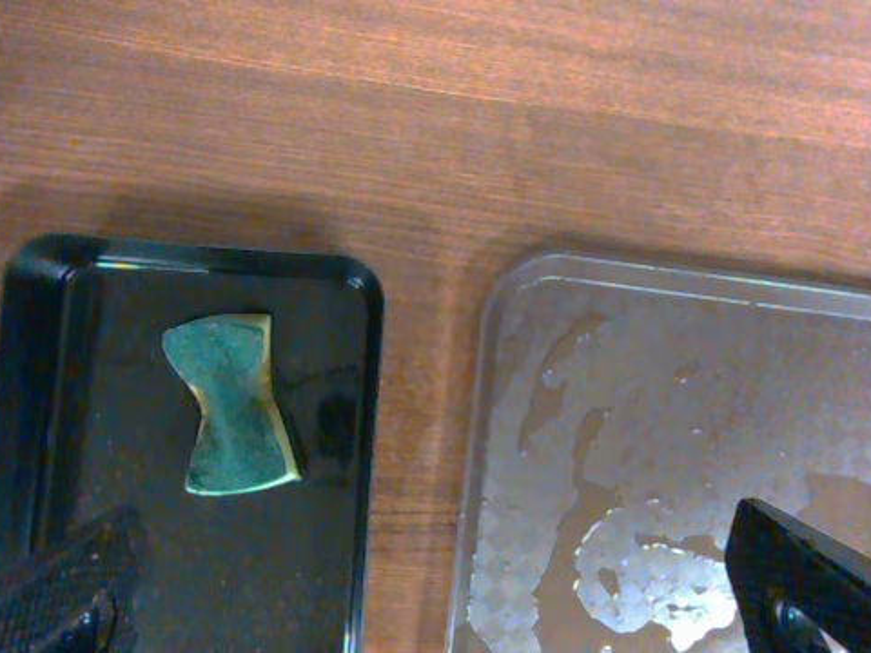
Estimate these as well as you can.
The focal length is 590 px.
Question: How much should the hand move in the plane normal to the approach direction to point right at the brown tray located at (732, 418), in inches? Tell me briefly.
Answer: Shift 7.0 inches right and 5.3 inches down.

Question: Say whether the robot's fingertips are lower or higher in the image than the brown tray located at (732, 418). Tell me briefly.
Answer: The robot's fingertips are lower in the image.

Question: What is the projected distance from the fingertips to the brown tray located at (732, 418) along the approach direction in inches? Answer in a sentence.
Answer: Along the tool axis, the brown tray located at (732, 418) sits beyond the tool tip by 8.9 inches.

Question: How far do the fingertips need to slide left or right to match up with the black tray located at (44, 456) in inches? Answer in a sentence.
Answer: Lining my fingers up with the black tray located at (44, 456) takes a sideways move of 8.4 inches left.

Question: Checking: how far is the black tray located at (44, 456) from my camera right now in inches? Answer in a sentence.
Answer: The camera's distance to the black tray located at (44, 456) comes out to 12.4 inches.

